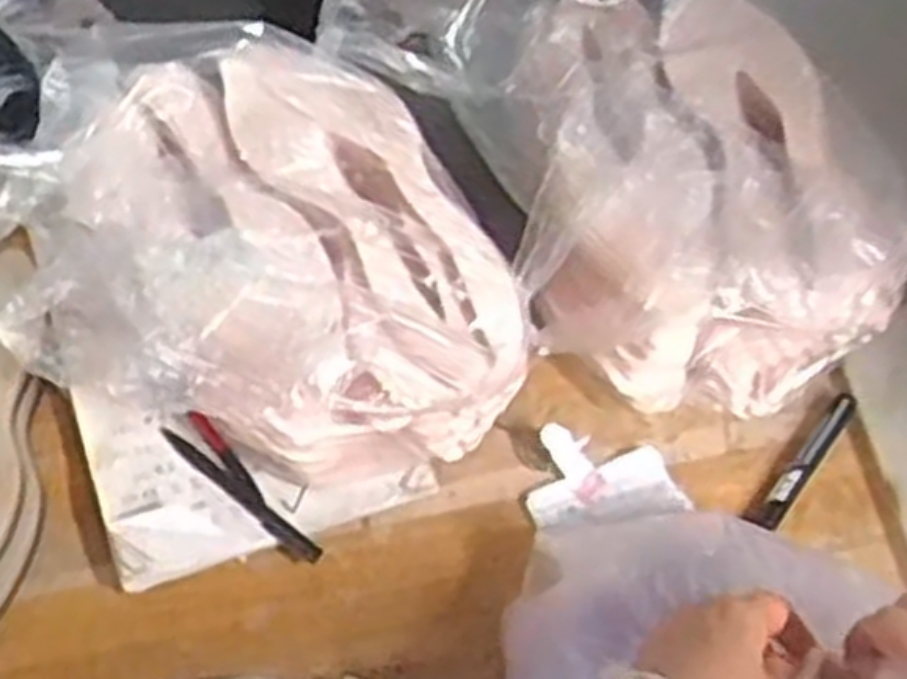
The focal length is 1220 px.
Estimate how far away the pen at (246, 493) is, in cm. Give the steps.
Opposite edges: (163, 427), (316, 561)
True size across the line of sight: about 12.9 cm
Size in pixels = sqrt((316 - 163)^2 + (561 - 427)^2) = 203 px
Depth = focal length * true size / size in pixels = 1220 * 12.9 / 203 = 77.5 cm
